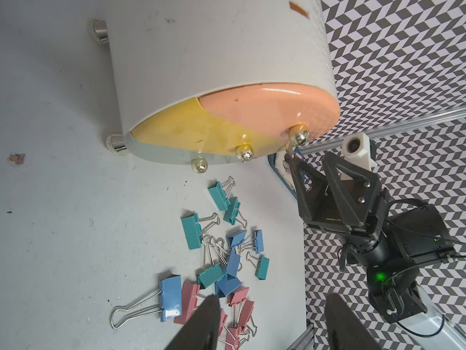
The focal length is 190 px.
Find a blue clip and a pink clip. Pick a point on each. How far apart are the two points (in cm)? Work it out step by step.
Blue clip: pixel (170, 285), depth ≈ 27.4 cm
Pink clip: pixel (238, 295), depth ≈ 40.3 cm
Gap in the image plane ≈ 11.5 cm
Depth gap = 40.3 - 27.4 = 12.9 cm
Total distance = sqrt(gap in the image plane^2 + depth gap^2) = sqrt(11.5^2 + 12.9^2) = 17.3 cm
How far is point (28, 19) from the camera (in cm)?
19.5
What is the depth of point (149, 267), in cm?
26.7
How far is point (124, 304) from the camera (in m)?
0.236
